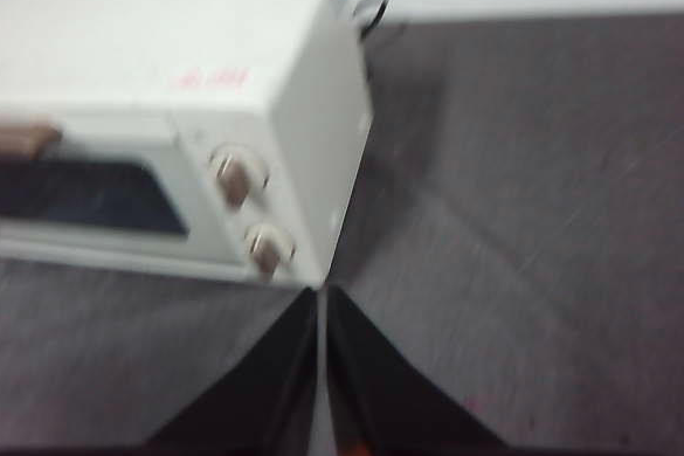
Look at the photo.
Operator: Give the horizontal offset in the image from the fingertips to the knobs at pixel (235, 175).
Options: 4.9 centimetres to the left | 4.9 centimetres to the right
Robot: 4.9 centimetres to the left
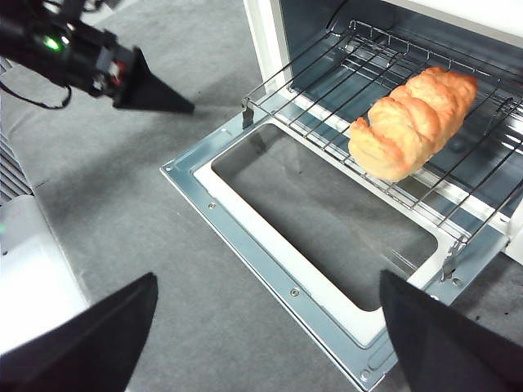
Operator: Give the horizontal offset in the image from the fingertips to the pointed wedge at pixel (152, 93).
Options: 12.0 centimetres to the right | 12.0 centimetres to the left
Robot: 12.0 centimetres to the left
